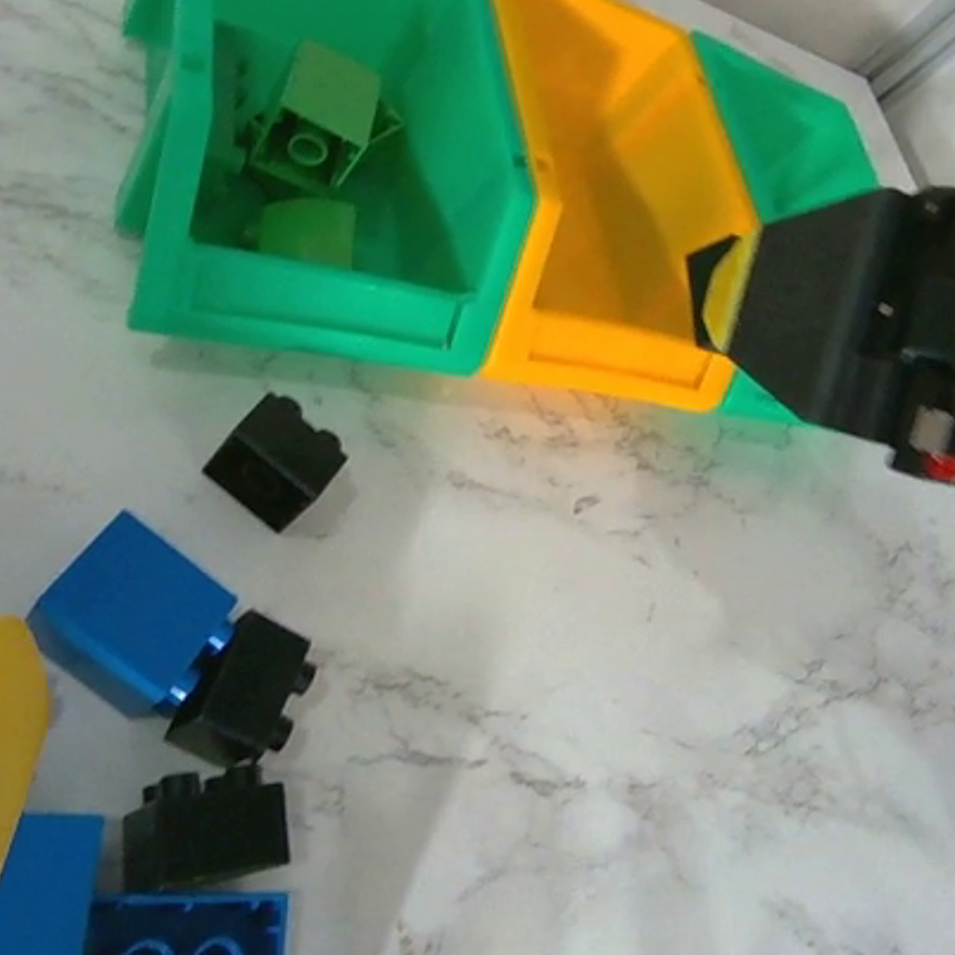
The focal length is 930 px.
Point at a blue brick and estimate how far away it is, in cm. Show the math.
Pixel: (131, 616)
Edges: (69, 569), (196, 669)
Size in pixels = √((196 - 69)² + (669 - 569)²) = 162 px
Physical size ≈ 4.0 cm
Distance from the camera = focal length × physical size / size in pixels = 930 × 4.0 / 162 = 23.0 cm
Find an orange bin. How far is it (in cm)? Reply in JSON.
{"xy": [633, 160], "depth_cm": 45.1}
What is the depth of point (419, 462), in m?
0.337
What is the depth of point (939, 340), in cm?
19.8
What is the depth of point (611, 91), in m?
0.455
